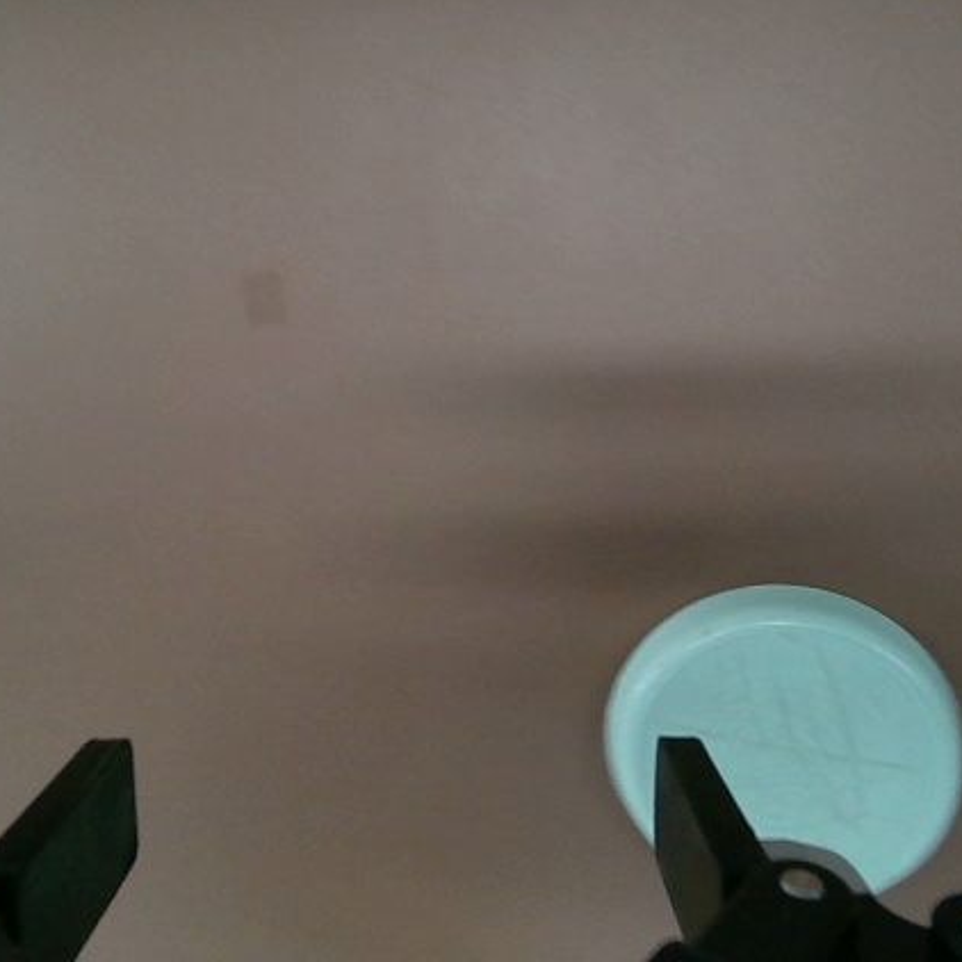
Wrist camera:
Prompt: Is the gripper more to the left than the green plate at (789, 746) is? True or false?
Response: true

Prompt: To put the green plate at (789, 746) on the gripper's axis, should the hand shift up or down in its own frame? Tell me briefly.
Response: Move the gripper down.

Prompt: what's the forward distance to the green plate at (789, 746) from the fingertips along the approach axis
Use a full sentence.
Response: In the pointing direction, the distance still to close between the jaws and the green plate at (789, 746) is 28 cm.

